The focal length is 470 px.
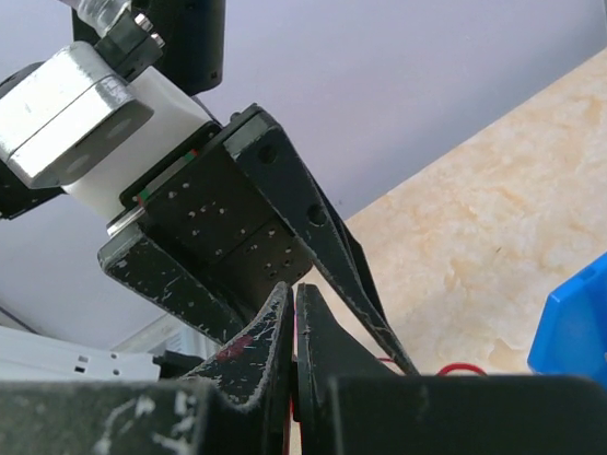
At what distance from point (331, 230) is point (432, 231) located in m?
0.444

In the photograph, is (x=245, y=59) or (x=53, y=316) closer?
(x=245, y=59)

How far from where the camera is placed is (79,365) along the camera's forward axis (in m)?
0.407

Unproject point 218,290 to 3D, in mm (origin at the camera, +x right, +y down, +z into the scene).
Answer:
(-36, 27, 203)

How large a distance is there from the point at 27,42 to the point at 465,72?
0.580 meters

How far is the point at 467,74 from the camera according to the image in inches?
27.73

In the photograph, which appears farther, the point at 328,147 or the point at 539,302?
the point at 328,147

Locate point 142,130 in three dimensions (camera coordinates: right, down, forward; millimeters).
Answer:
(-59, -35, 173)

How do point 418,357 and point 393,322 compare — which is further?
point 393,322

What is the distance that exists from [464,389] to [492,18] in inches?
29.71

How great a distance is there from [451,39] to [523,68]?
0.141 m

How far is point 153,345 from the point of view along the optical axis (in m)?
0.740

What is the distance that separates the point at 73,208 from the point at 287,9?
0.393 meters

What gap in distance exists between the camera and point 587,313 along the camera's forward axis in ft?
1.141

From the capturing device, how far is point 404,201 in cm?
67.8

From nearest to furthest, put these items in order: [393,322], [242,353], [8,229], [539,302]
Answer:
[242,353] < [539,302] < [393,322] < [8,229]

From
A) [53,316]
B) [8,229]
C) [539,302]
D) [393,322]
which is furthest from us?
[53,316]

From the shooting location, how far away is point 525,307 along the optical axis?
1.534ft

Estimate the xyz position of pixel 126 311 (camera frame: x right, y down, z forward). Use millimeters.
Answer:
(-284, 134, 764)

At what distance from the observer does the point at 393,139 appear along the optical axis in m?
0.726

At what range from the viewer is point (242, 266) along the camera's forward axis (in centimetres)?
21.4

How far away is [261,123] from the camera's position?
0.177 m

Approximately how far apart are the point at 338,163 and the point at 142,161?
0.557m
